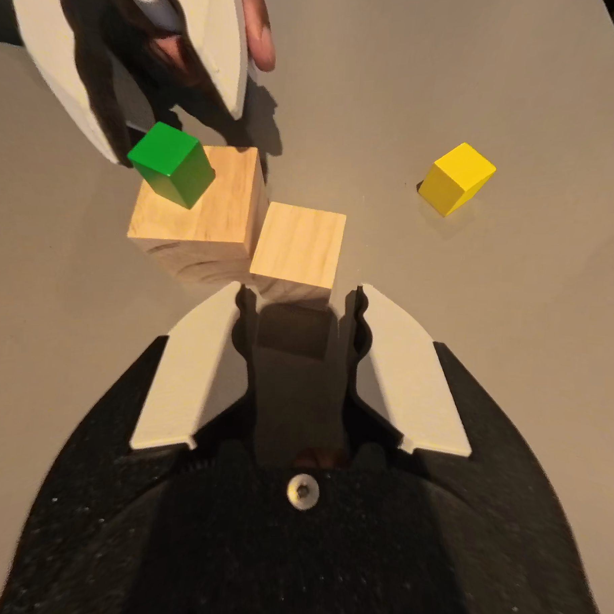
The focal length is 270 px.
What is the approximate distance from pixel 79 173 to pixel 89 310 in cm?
10.2

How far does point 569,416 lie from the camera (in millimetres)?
142

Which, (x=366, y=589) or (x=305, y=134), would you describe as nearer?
(x=366, y=589)

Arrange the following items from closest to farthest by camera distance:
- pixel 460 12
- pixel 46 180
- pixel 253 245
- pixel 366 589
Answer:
1. pixel 366 589
2. pixel 253 245
3. pixel 46 180
4. pixel 460 12

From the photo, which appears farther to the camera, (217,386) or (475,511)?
(217,386)

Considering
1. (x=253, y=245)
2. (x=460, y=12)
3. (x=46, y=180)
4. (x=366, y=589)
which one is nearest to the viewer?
(x=366, y=589)

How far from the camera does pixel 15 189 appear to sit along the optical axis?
0.18m

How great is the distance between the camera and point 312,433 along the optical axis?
5.46 inches

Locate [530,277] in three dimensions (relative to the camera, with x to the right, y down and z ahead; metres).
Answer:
(0.133, -0.018, 0.163)

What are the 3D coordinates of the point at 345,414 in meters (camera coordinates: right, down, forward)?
(0.018, 0.052, 0.132)

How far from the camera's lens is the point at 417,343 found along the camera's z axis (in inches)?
3.46

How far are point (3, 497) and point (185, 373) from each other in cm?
14.4

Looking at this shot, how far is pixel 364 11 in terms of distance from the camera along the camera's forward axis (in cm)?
22.9

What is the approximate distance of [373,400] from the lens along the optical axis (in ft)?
0.23

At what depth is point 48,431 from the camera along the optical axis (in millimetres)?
137

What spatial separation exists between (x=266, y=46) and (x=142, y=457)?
16.6cm

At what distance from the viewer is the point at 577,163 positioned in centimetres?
18.6

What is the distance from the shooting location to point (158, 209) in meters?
0.12

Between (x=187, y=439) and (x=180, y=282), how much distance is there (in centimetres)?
12.0

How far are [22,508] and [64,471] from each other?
130 mm

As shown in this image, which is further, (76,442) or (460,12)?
(460,12)

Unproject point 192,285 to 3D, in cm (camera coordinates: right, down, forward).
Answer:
(-6.9, -1.3, 16.0)

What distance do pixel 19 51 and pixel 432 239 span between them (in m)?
0.36
